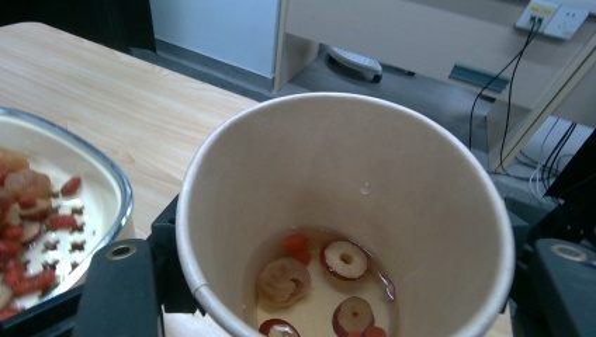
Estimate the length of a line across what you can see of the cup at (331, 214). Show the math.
Physical size ~ 7.5 cm
Edge pixels: (176, 214), (506, 214)
Size in pixels = 506 - 176 = 330 px
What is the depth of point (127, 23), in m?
1.480
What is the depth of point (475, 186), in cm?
7.8
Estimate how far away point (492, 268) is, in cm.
6.5
